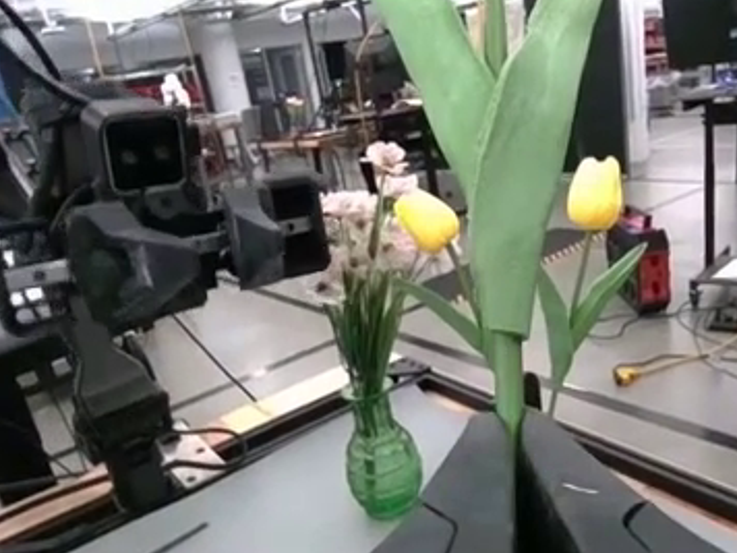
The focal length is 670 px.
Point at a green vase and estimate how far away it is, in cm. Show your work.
Location: (381, 446)
Endpoints: (384, 392), (384, 518)
Size in the image = 518 - 392 = 126 px
True size ≈ 12.6 cm
Distance = focal length * true size / size in the image = 670 * 12.6 / 126 = 67.0 cm
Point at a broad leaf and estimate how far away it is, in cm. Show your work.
Location: (533, 108)
Endpoints: (485, 128), (566, 147)
Size in the image = sqrt((566 - 485)^2 + (147 - 128)^2) = 83 px
True size ≈ 1.4 cm
Distance = focal length * true size / size in the image = 670 * 1.4 / 83 = 11.3 cm
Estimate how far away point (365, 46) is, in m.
5.380
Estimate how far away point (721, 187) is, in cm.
490.0
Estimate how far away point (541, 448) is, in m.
0.089
